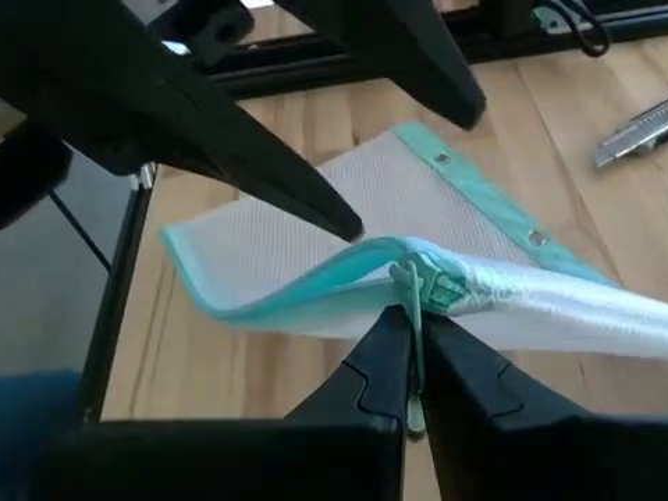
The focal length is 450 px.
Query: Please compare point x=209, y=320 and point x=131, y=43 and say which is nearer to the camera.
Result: Point x=131, y=43
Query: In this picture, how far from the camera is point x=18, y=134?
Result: 13.6 cm
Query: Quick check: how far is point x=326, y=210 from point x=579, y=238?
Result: 27.8 cm
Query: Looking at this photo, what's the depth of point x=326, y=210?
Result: 11.1 cm
